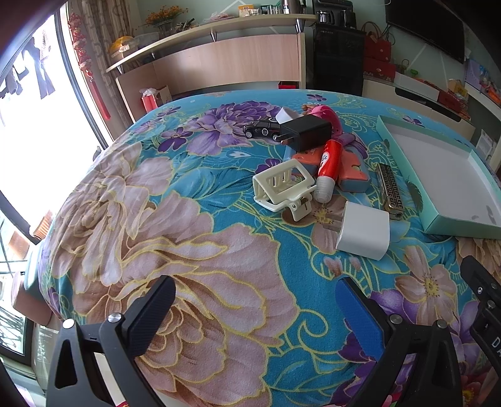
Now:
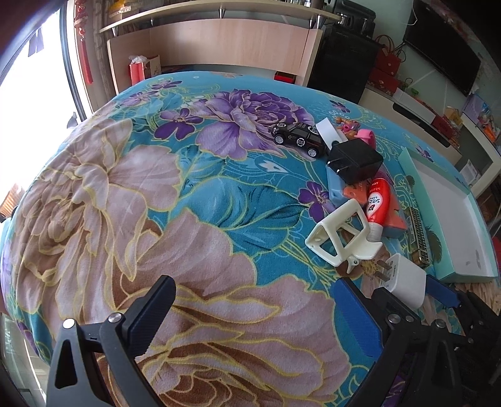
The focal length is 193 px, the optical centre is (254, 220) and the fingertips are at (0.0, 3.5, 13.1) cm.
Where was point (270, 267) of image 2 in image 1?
[224, 219]
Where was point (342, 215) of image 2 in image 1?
[274, 171]
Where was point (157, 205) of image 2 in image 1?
[155, 192]
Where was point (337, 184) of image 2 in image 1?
[288, 154]
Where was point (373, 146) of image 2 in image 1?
[329, 118]
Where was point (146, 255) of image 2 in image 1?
[144, 222]
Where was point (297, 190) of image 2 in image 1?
[256, 166]
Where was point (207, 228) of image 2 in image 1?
[184, 200]
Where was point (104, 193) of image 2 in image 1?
[122, 192]
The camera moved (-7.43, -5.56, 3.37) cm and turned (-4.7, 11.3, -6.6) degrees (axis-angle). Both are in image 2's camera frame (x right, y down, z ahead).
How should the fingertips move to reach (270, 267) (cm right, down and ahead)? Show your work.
Match in image 1: (224, 219)
Lens distortion: small
Corrected for the turn = (224, 219) rotated by (4.7, -11.3, 6.6) degrees = (184, 197)
Parallax in x = 184 - 270 = -86 px
Pixels from centre = 184 - 254 = -70 px
Depth = (focal length * move right - pixels from centre * move ahead) / parallax = (193 * (-7.43) - (-70) * 3.37) / (-86) = (-1433.99 - (-235.9)) / (-86) = -1198.09 / (-86) = 13.9 cm
Right of the camera = (x - centre x) * depth / focal length = (270 - 254) * 13.9 / 193 = 1.2 cm
Down from the camera = (y - centre y) * depth / focal length = (267 - 220) * 13.9 / 193 = 3.4 cm
From the fingertips = (right, down, depth) - fingertips = (1.2, 3.4, 13.9) - (0.0, 3.5, 13.1) = (1.2, -0.1, 0.8) cm
Would the fingertips close on that exact spot? maybe
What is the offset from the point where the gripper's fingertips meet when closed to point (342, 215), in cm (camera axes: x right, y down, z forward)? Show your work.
Match in image 1: (274, 171)
Lens distortion: small
Corrected for the turn = (274, 171) rotated by (4.7, -11.3, 6.6) degrees = (242, 154)
Parallax in x = 242 - 342 = -100 px
Pixels from centre = 242 - 254 = -12 px
Depth = (focal length * move right - pixels from centre * move ahead) / parallax = (193 * (-7.43) - (-12) * 3.37) / (-100) = (-1433.99 - (-40.44)) / (-100) = -1393.55 / (-100) = 13.9 cm
Right of the camera ≈ 6.8 cm
Down from the camera ≈ -0.4 cm
From the fingertips = (right, down, depth) - fingertips = (6.8, -0.4, 13.9) - (0.0, 3.5, 13.1) = (6.8, -3.9, 0.8) cm
Would the fingertips close on that exact spot? no
